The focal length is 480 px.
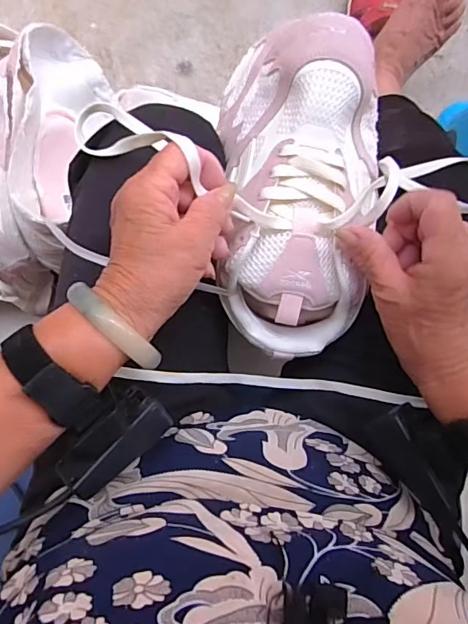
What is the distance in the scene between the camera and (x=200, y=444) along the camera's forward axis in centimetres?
32.1

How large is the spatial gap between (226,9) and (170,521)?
30.78 inches

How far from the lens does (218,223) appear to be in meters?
0.291

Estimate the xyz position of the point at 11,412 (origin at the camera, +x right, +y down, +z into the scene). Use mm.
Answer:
(-114, 52, 240)

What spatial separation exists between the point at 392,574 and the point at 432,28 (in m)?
0.667

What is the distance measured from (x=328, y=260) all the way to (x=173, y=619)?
0.236 m

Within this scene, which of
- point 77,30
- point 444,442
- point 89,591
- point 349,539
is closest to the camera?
point 89,591

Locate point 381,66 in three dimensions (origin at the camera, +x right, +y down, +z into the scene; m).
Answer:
(0.190, -0.316, 0.634)

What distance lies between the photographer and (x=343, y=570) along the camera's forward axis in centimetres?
23.3

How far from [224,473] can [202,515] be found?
5.1cm

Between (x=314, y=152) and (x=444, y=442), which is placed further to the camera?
(x=314, y=152)

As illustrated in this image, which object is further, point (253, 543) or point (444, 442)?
point (444, 442)

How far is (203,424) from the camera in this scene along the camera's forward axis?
346 mm

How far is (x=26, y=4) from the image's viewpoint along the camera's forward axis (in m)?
0.742

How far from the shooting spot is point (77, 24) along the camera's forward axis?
74.3 centimetres

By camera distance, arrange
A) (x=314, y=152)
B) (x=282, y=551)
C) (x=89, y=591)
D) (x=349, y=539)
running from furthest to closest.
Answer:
1. (x=314, y=152)
2. (x=349, y=539)
3. (x=282, y=551)
4. (x=89, y=591)

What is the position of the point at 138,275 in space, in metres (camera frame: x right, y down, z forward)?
(-0.052, -0.019, 0.258)

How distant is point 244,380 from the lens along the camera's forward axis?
0.393 m

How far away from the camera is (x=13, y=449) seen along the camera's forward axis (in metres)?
0.243

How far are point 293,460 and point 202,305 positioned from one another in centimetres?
13.3

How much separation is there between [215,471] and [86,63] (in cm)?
42.4

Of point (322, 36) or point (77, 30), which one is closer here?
point (322, 36)

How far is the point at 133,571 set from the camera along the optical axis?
21.1 cm
